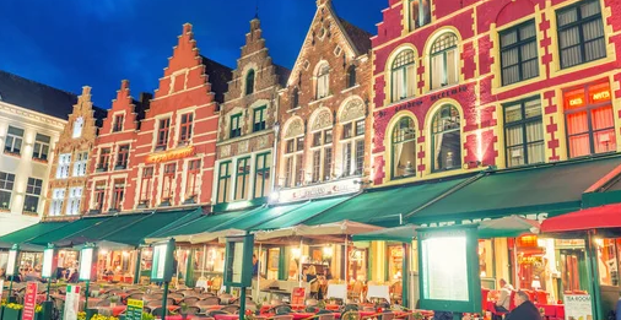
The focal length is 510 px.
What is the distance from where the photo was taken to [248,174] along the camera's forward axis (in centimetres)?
2249

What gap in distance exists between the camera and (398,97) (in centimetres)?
1730

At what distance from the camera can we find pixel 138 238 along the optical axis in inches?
818

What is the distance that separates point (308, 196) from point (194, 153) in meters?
8.26

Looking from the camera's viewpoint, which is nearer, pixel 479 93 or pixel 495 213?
pixel 495 213

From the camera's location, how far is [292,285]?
1892 centimetres

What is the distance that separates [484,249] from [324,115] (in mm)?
7806

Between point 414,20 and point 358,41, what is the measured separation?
419 centimetres

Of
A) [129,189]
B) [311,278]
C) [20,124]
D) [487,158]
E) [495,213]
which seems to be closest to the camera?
[495,213]

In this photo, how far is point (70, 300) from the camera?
1005 centimetres

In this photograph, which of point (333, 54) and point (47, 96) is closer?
point (333, 54)

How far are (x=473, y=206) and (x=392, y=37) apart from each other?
806cm

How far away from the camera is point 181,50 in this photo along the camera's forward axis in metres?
27.7

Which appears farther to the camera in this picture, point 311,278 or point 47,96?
point 47,96

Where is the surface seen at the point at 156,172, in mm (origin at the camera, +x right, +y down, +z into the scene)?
(-8075, 643, 26722)

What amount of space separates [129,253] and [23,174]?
12273 mm

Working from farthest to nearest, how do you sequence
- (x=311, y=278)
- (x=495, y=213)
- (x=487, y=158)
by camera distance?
(x=311, y=278)
(x=487, y=158)
(x=495, y=213)

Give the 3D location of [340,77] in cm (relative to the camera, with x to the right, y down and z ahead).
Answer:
(113, -311, 1935)

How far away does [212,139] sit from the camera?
80.3 feet

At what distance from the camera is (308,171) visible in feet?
64.9

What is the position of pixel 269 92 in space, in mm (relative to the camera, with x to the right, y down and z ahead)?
(-1810, -2966, 22443)

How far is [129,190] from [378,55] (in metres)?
16.5

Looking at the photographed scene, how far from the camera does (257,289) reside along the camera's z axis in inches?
689
